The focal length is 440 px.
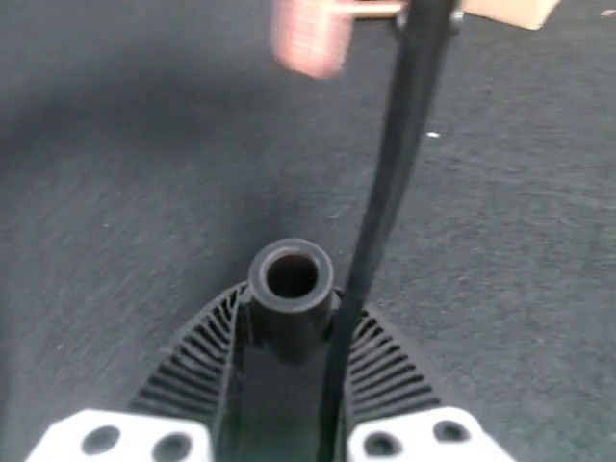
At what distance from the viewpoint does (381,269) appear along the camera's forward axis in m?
0.21

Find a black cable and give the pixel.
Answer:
[403,124]

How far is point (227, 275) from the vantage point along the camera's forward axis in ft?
0.71

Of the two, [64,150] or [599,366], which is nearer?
[599,366]

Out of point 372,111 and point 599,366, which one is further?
point 372,111

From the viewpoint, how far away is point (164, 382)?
3.48 inches

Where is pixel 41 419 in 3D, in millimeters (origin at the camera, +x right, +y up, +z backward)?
(-114, -85, -190)

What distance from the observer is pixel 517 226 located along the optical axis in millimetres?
207

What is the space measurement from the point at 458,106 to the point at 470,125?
0.66 inches

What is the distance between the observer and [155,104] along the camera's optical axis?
273mm

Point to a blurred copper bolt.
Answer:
(309,34)

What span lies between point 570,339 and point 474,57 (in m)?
0.18

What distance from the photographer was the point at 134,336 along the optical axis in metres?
0.20

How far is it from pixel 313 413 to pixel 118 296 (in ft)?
0.36

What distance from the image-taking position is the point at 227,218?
234 millimetres

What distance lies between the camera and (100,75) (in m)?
0.29

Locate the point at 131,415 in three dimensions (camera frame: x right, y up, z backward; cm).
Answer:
(-3.0, -3.3, -7.7)

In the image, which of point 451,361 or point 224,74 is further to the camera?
point 224,74

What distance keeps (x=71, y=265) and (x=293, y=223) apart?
0.12m

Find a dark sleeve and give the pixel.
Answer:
(290, 283)
